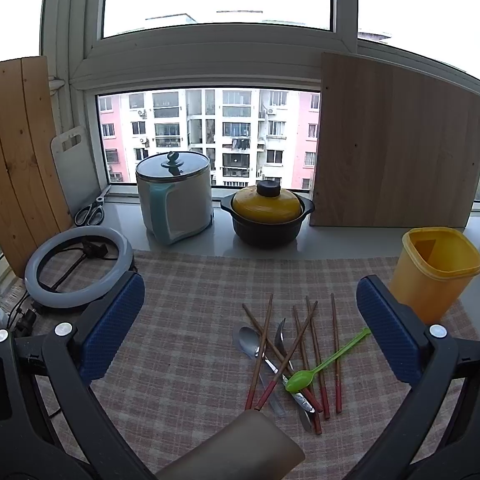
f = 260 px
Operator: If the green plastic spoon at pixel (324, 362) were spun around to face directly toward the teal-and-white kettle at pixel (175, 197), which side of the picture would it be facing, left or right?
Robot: left
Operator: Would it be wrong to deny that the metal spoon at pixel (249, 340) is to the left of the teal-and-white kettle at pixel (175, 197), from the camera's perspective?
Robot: no
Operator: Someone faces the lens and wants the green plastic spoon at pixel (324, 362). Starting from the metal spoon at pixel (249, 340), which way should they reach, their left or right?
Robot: left
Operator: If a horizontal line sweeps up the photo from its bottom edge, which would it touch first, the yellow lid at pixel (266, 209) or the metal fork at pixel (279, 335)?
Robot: the metal fork
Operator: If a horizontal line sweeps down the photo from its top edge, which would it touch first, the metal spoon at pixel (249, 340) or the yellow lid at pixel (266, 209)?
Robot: the yellow lid
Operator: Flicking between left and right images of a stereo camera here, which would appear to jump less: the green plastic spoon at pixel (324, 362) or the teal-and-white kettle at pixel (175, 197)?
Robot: the teal-and-white kettle
